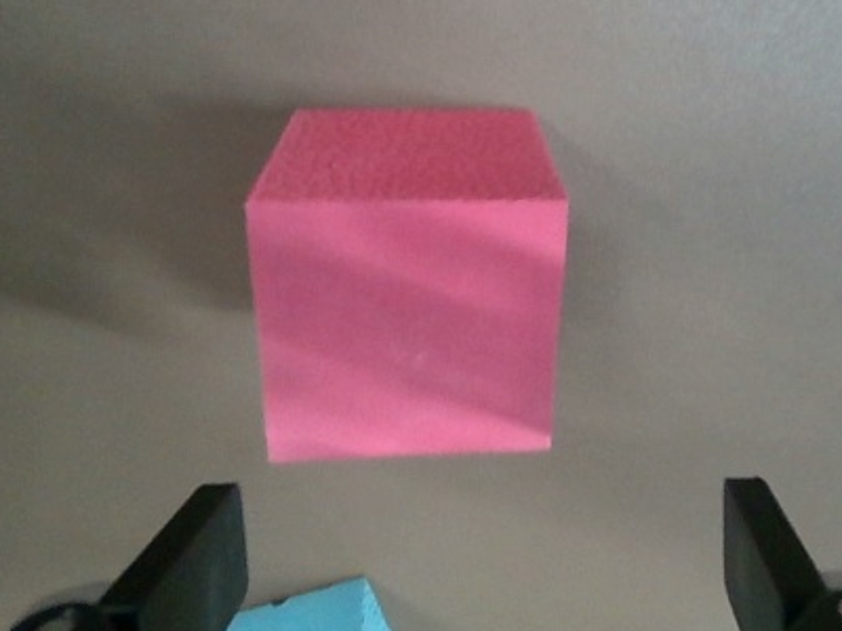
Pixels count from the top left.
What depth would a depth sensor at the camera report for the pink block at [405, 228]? About 151mm
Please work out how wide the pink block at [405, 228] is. About 58mm
